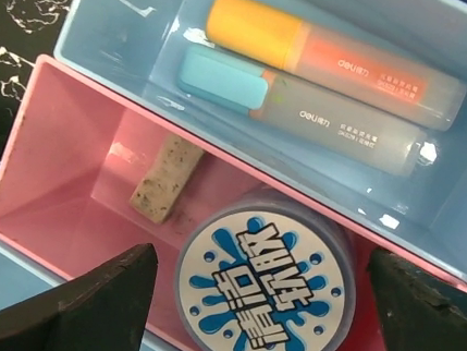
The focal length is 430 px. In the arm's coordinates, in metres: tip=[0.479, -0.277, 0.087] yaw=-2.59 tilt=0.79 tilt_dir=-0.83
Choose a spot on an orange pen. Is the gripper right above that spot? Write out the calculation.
Orange pen: pixel (343, 63)
Going straight down, the gripper lands at: (262, 256)
Offset right in the image ~ 0.026 m
Offset up in the image ~ 0.076 m
Image right, in the arm's axes = (cos(yaw), sin(yaw)) = (cos(-2.59), sin(-2.59)) = (-0.852, -0.524)
Image up, in the arm's axes = (-sin(yaw), cos(yaw)) = (0.524, -0.852)
Move = offset right * image right + offset up * image up = 0.026 * (-0.852, -0.524) + 0.076 * (0.524, -0.852) = (0.018, -0.078) m
Goal = tip + move = (0.479, -0.277) + (0.018, -0.078) = (0.497, -0.355) m
Length of the move = sqrt(0.018**2 + (-0.078)**2) = 0.080 m
Lined up (within 0.02 m)? 0.080 >= 0.02, so no
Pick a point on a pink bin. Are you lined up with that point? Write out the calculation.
Pink bin: pixel (82, 147)
Going straight down, the gripper lands at: (262, 256)
Offset right in the image ~ -0.096 m
Offset up in the image ~ 0.039 m
Image right, in the arm's axes = (cos(yaw), sin(yaw)) = (cos(-2.59), sin(-2.59)) = (-0.852, -0.524)
Image up, in the arm's axes = (-sin(yaw), cos(yaw)) = (0.524, -0.852)
Move = offset right * image right + offset up * image up = -0.096 * (-0.852, -0.524) + 0.039 * (0.524, -0.852) = (0.102, 0.017) m
Goal = tip + move = (0.479, -0.277) + (0.102, 0.017) = (0.581, -0.260) m
Length of the move = sqrt(0.102**2 + 0.017**2) = 0.103 m
Lined up (within 0.02 m)? 0.103 >= 0.02, so no
